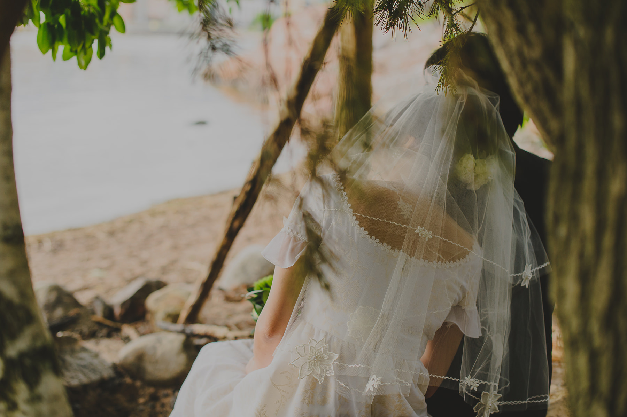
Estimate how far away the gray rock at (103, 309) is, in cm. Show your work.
Edge pixels: (91, 300), (113, 319)
Real size ≈ 21.7 cm
Size in pixels = √((113 − 91)² + (319 − 300)²) = 29 px
Focal length ≈ 400 px
Depth = focal length × real size / size in pixels = 400 × 21.7 / 29 = 299.3 cm
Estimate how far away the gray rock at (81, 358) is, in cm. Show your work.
Edge pixels: (67, 336), (80, 386)
Real size ≈ 29.6 cm
Size in pixels = √((80 − 67)² + (386 − 336)²) = 52 px
Depth = focal length × real size / size in pixels = 400 × 29.6 / 52 = 227.7 cm
